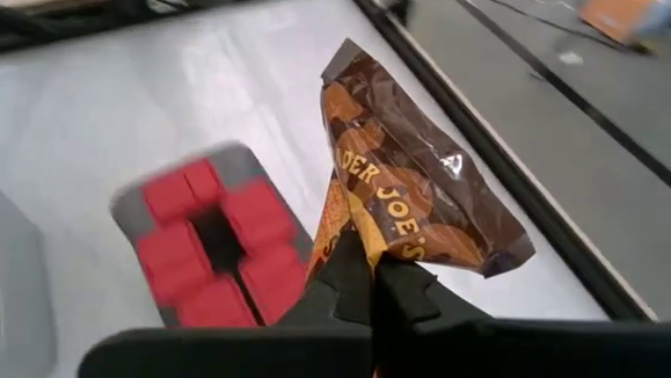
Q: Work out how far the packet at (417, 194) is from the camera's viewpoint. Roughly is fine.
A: 4 in
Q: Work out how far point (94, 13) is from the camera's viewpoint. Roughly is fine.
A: 24 in
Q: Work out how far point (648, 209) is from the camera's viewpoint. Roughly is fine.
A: 60 in
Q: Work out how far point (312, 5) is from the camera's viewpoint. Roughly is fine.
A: 26 in
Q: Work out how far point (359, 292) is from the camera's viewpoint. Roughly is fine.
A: 3 in
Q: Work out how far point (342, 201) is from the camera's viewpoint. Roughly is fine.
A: 4 in
